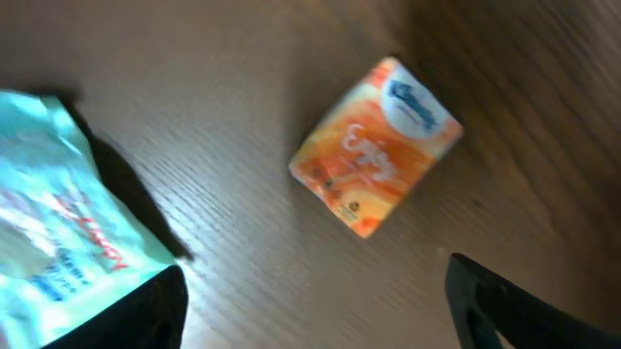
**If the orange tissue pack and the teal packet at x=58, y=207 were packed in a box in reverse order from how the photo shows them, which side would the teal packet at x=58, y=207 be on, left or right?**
Right

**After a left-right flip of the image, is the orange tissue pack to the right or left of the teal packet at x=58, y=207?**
Left

